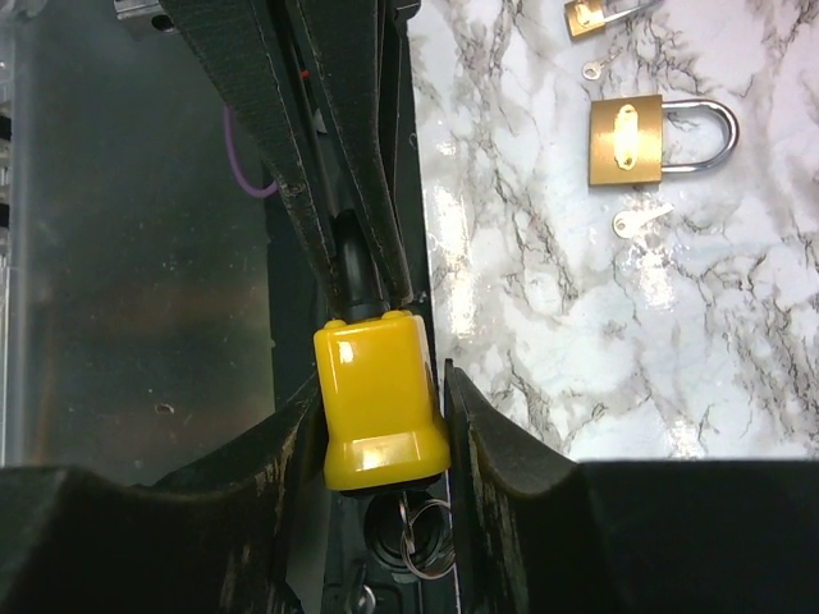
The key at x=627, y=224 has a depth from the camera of 38 cm.
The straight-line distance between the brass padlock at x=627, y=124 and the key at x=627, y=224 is 7 cm.
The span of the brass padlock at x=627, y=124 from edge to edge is 6 cm.
